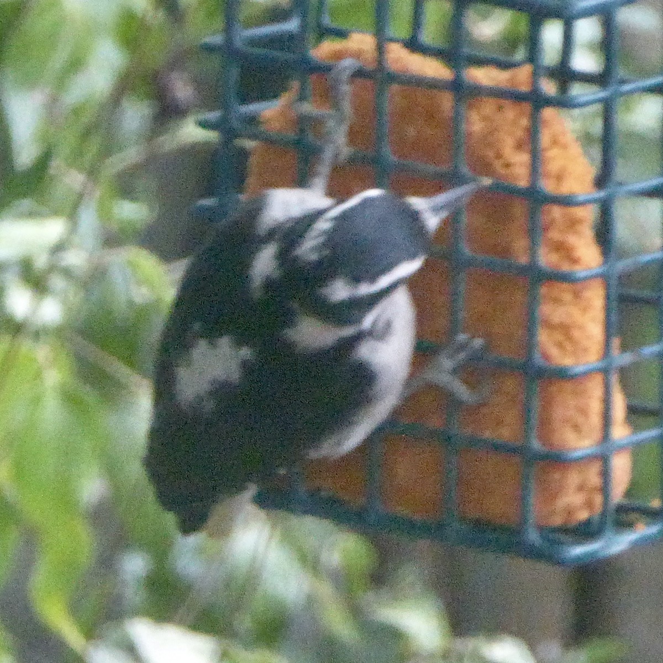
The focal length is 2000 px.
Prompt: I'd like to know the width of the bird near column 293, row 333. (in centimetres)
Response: Something like 8.1 cm.

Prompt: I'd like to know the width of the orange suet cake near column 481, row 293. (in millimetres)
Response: I'd say 129 mm.

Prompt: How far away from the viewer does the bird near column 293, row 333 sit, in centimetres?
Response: About 51.9 cm.

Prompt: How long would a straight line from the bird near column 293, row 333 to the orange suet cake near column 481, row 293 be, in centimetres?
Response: Around 5.3 cm.

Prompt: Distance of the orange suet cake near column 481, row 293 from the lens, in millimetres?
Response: Approximately 533 mm.

